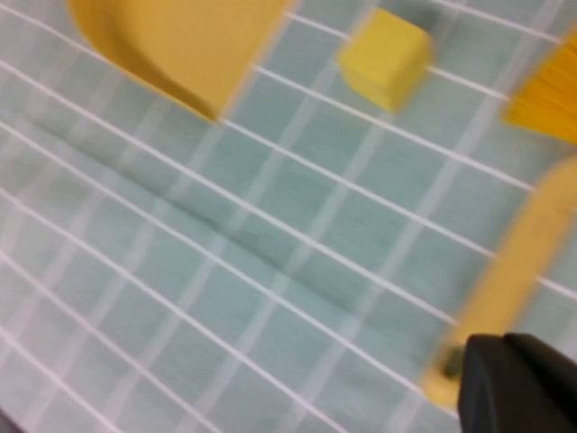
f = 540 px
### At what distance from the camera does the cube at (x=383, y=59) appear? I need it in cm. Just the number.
28.2

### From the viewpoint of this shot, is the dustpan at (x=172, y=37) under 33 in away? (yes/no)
yes

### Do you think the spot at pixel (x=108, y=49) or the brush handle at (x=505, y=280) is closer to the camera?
brush handle at (x=505, y=280)

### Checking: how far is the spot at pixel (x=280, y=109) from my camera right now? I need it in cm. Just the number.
33.4

